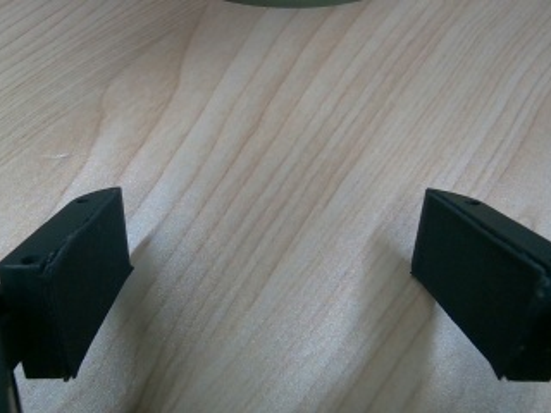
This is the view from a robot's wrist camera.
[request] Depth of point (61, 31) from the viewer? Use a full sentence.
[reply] From the lens, point (61, 31) is about 13.6 centimeters away.
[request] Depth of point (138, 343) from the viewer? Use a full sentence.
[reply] From the lens, point (138, 343) is about 9.1 centimeters away.
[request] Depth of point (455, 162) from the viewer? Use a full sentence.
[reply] From the lens, point (455, 162) is about 12.2 centimeters away.
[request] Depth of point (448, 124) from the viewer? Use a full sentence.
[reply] From the lens, point (448, 124) is about 12.9 centimeters away.
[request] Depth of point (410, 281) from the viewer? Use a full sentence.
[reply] From the lens, point (410, 281) is about 10.4 centimeters away.
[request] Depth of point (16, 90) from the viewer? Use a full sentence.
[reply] From the lens, point (16, 90) is about 12.2 centimeters away.
